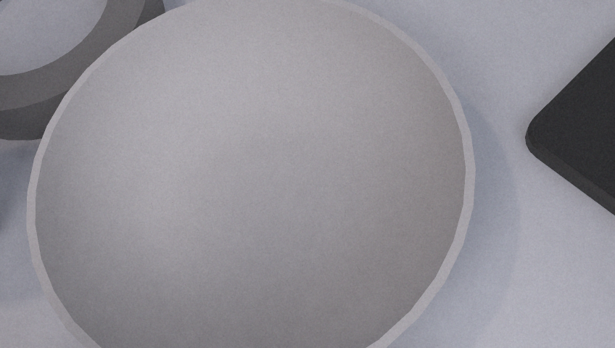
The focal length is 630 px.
The bowl at 252,182 is how far from the camera in centimeters? Leave out the unit. -> 24.3
Estimate, in the real 3D scene, the distance from the bowl at 252,182 to the point at 278,262. Use centimeters. Leave out the unit. -> 3.4
Find the distance between the point at 389,193 and the camera. Use centimeters. Leave out the unit. -> 22.9
If I drew a straight line from the point at 389,193 to the point at 131,173, how long would it be in centimeters? Leave out the unit. -> 9.8
Along the viewing direction, how far away is the point at 540,249 in centimeters? Leave out the unit. -> 22.4
Is the point at 131,173 in excess of 37 centimeters from the lens? (yes/no) -> no
Estimate the distance between the camera and the point at 533,259. Use centimeters. Leave out the unit. -> 22.2
Tell me the distance from the viewpoint to the point at 299,303. Use centimeters. Leave out the unit. -> 22.0
